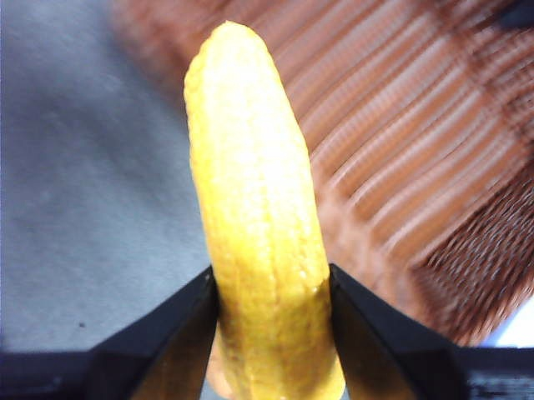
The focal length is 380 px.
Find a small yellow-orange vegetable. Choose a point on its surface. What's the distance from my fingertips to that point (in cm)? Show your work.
Where the fingertips would meet: at (273, 276), depth ≈ 13.3 cm
Small yellow-orange vegetable: at (254, 242), depth ≈ 10.3 cm
Ahead = object depth - fingertip depth = 10.3 - 13.3 = -3.0 cm
Right of the fingertips ≈ -0.5 cm
Down from the fingertips ≈ -1.5 cm
Total distance = sqrt(ahead^2 + right^2 + down^2) = sqrt((-3.0)^2 + (-0.5)^2 + (-1.5)^2) = 3.4 cm
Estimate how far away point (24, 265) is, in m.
0.29
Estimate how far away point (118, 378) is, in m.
0.07
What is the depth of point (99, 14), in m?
0.36
